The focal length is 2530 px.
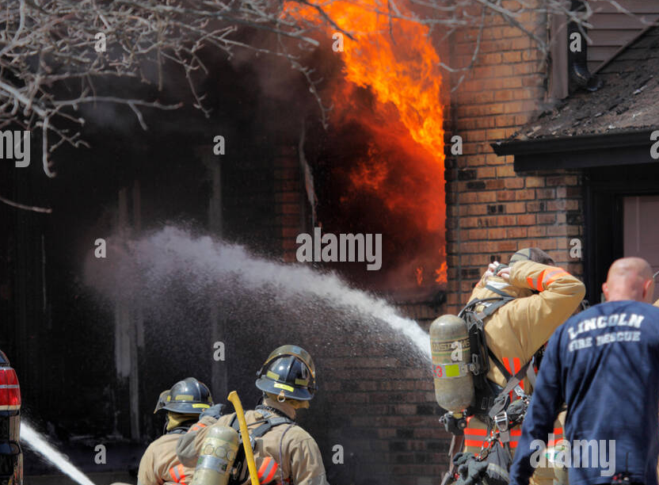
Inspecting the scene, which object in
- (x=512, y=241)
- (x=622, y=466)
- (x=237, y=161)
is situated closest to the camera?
(x=622, y=466)

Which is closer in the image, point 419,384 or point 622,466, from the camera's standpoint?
point 622,466

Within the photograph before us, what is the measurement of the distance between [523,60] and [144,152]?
6.33 meters

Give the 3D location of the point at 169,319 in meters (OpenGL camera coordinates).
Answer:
(-1.63, -0.79, -25.87)

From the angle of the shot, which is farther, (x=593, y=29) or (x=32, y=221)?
(x=32, y=221)

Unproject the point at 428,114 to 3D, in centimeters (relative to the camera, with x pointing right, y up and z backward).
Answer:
(86, 112, -2208)

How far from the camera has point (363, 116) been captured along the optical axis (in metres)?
23.0

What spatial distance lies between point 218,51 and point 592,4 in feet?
16.3

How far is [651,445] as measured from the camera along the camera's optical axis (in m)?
10.1

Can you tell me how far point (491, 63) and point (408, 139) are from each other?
1.83m

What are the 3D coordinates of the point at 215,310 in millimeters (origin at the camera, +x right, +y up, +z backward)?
(-1138, -673, -25153)

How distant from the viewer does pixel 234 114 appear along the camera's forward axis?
24873mm

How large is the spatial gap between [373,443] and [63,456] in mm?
4758

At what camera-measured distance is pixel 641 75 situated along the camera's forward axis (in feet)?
66.3

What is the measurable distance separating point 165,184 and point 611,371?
52.9ft

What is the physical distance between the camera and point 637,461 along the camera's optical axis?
994 cm

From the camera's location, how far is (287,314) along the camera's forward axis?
78.8ft

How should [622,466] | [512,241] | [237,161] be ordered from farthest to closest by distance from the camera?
[237,161]
[512,241]
[622,466]

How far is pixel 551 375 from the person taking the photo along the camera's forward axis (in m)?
10.4

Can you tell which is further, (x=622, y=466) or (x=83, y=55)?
(x=83, y=55)

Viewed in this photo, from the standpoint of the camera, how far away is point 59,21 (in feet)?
57.2

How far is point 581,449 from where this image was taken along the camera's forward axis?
10.1m

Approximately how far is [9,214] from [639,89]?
8620 millimetres
